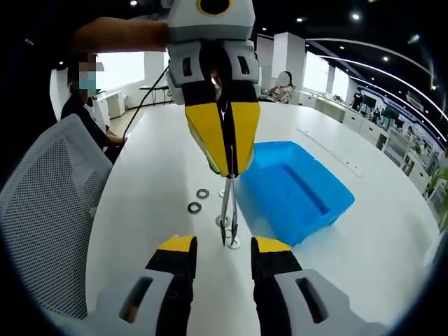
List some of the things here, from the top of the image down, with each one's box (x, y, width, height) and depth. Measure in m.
white cabinet: [298, 92, 18, 16], 2.642 m
white cabinet: [97, 92, 28, 28], 2.787 m
blue plastic tray: [241, 142, 114, 104], 0.217 m
silver metal washer: [196, 189, 13, 11], 0.218 m
silver metal washer: [226, 237, 15, 13], 0.157 m

